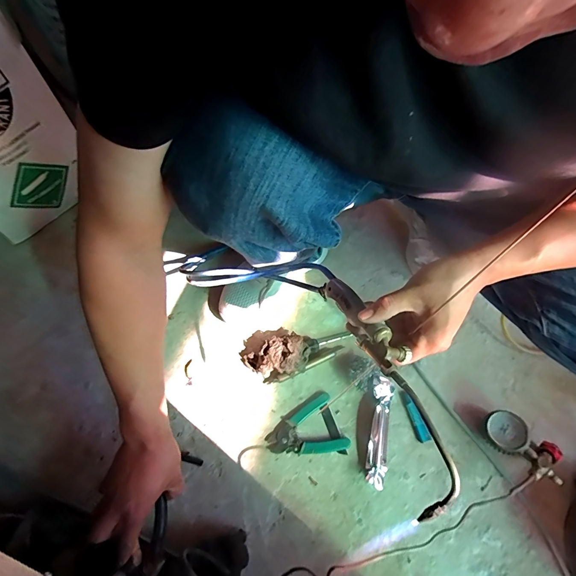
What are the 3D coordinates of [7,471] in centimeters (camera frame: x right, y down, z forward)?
(-44.5, 29.0, 53.1)

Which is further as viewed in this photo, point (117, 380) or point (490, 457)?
point (490, 457)

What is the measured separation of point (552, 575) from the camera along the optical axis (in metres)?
0.51

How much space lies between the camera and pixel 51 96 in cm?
60.8

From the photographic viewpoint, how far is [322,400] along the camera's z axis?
0.60 meters

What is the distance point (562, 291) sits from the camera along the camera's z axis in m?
0.38

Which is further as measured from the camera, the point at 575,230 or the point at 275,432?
the point at 275,432

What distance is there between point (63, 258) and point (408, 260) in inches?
28.52

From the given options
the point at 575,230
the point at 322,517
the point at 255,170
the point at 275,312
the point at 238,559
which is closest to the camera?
the point at 255,170

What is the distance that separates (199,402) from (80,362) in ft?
0.78

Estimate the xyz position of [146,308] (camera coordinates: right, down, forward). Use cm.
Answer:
(-15.6, 2.2, 37.1)

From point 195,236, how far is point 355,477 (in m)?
0.55

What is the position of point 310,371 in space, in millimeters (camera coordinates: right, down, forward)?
(43, 158, 632)

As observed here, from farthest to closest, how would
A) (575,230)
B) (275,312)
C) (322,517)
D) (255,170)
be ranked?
(275,312)
(322,517)
(575,230)
(255,170)

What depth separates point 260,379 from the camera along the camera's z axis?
0.62 metres

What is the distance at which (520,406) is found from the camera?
60.8 cm

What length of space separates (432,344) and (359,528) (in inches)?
14.54

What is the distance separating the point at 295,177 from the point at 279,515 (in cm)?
52.7

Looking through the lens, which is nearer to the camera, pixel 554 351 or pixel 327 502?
pixel 554 351

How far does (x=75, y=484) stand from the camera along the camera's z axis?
1.842ft

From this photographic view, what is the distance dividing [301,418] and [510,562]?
0.38 m

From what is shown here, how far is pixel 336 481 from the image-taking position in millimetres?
552

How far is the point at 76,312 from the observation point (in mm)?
666
